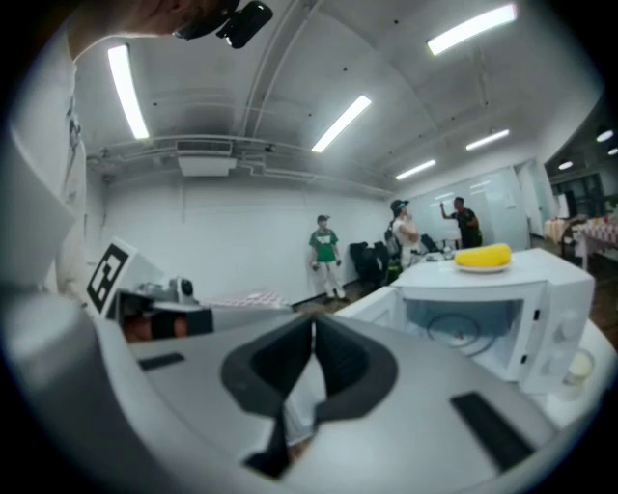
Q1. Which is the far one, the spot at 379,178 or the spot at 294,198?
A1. the spot at 379,178

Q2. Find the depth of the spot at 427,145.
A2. about 10.4 feet

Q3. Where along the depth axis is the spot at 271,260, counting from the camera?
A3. about 9.5 feet

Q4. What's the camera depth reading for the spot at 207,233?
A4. about 7.7 feet

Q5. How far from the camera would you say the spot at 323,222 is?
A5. about 9.4 feet

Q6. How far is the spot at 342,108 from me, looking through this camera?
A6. about 7.2 feet

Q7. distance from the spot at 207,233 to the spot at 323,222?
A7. about 7.4 feet

